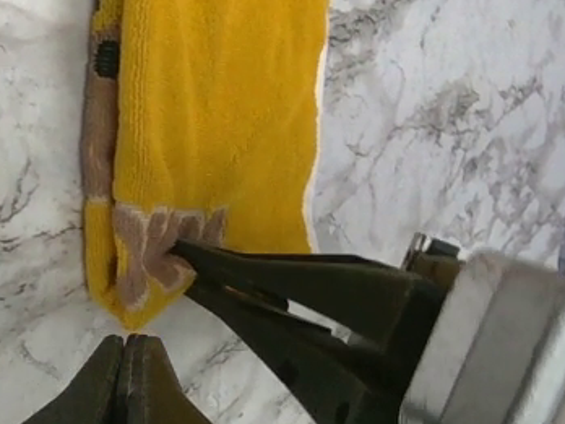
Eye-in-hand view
Q: Which of the two, the spot at pixel x=219, y=402 or the spot at pixel x=8, y=88, is further from the camera? Reply in plain English.
A: Between the spot at pixel x=219, y=402 and the spot at pixel x=8, y=88, the one lying at greater depth is the spot at pixel x=219, y=402.
Q: Distance between the spot at pixel x=46, y=186 and the spot at pixel x=447, y=177 please
I need it in millimeters. Reply in plain English.
A: The distance from the spot at pixel x=46, y=186 to the spot at pixel x=447, y=177 is 347 millimeters.
Q: I need to know which of the spot at pixel x=96, y=101 and the spot at pixel x=278, y=173 is farther from the camera. Reply in plain English.
A: Between the spot at pixel x=96, y=101 and the spot at pixel x=278, y=173, the more distant from the lens is the spot at pixel x=278, y=173.
Q: farther from camera: the spot at pixel x=447, y=177 than the spot at pixel x=338, y=380? True or false?
A: True
Q: How much distance lies between the spot at pixel x=219, y=402 and the spot at pixel x=8, y=88, point to point? I need it in millimeters. Reply in plain English.
A: From the spot at pixel x=219, y=402 to the spot at pixel x=8, y=88 it is 191 millimeters.
Q: From the camera, how far is the spot at pixel x=46, y=186? I need it in millimeters. Reply in plain English.
A: From where the picture was taken, the spot at pixel x=46, y=186 is about 229 millimeters away.
Q: How far from the spot at pixel x=338, y=380 is the spot at pixel x=278, y=173? I need it in millimeters. Reply in plain English.
A: distance from the spot at pixel x=278, y=173 to the spot at pixel x=338, y=380 is roughly 126 millimeters
